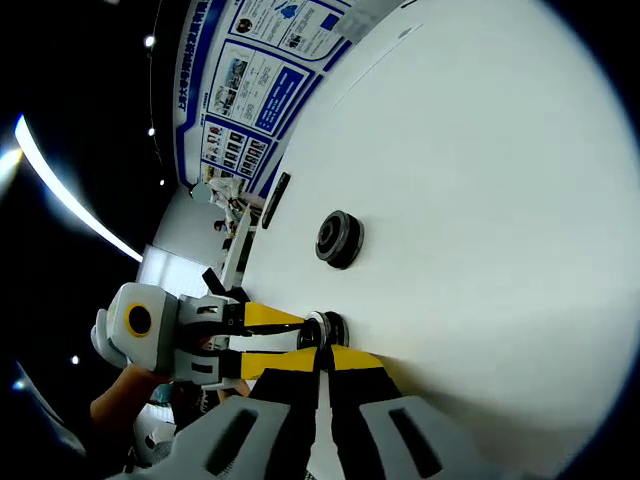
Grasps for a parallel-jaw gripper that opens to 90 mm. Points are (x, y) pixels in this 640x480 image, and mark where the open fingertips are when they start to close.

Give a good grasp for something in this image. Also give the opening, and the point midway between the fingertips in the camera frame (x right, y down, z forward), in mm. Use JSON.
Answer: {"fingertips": [[327, 278], [357, 204]], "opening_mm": 66, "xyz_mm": [15, -5, 174]}

